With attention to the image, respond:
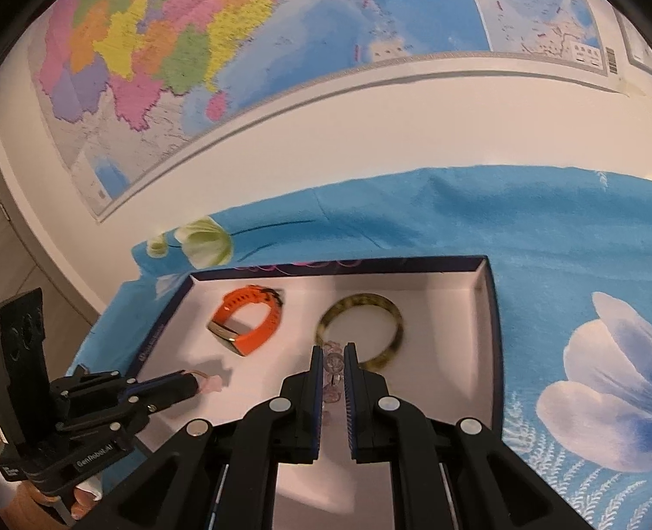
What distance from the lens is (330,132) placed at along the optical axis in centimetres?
24.1

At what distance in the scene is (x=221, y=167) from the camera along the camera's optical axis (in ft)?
0.993

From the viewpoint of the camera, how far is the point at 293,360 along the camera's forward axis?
0.182m

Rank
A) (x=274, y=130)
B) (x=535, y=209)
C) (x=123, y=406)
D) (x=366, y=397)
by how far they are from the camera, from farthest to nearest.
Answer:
1. (x=274, y=130)
2. (x=535, y=209)
3. (x=123, y=406)
4. (x=366, y=397)

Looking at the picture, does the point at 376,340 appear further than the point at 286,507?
Yes

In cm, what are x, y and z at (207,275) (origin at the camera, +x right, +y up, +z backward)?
(-13.2, -1.0, -27.6)

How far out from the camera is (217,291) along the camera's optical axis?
0.275 meters

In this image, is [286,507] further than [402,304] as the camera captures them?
No

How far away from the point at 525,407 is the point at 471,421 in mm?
81

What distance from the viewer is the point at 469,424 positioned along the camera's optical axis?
0.197ft

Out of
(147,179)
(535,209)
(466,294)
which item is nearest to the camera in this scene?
(466,294)

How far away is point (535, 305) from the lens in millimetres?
138

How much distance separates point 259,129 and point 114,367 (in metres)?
0.352

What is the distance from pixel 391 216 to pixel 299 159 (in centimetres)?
11.6

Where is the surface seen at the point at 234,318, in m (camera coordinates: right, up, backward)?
(-0.087, -0.049, -0.236)

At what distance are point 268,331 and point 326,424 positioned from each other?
3.52 inches

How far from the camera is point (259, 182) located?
12.01 inches

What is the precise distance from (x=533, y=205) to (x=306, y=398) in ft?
0.827

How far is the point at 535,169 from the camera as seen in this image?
0.605 ft

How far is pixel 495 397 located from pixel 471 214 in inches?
6.98

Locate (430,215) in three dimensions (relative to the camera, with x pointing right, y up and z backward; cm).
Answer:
(10.0, 4.9, -24.0)

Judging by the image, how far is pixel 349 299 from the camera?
0.647ft
